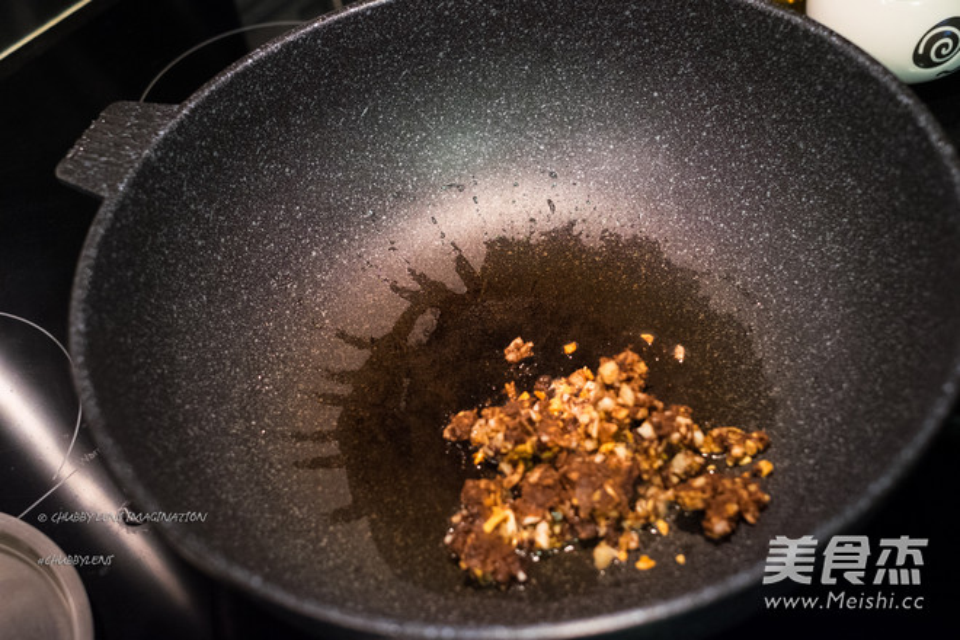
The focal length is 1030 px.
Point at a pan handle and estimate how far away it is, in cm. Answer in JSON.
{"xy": [114, 146], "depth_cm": 37.1}
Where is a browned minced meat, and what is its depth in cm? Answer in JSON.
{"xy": [592, 470], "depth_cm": 33.8}
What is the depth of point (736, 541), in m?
0.336
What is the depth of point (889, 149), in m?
0.350
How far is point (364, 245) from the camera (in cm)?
43.6
